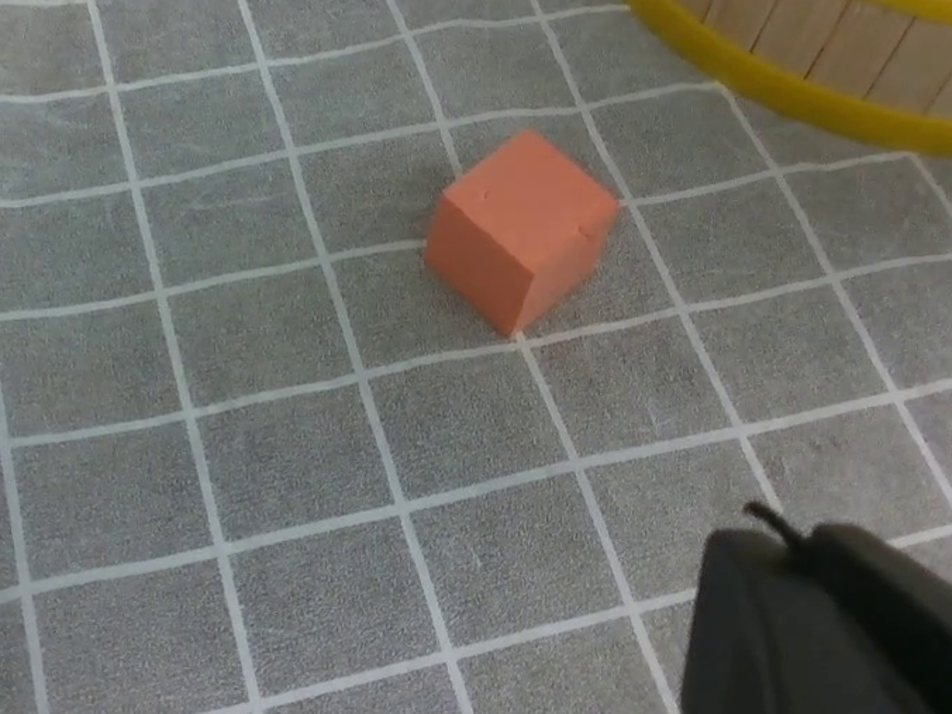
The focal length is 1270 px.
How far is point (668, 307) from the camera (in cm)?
36.3
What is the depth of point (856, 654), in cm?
9.4
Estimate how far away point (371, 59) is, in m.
0.41
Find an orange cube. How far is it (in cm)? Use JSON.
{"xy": [520, 230], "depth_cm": 33.1}
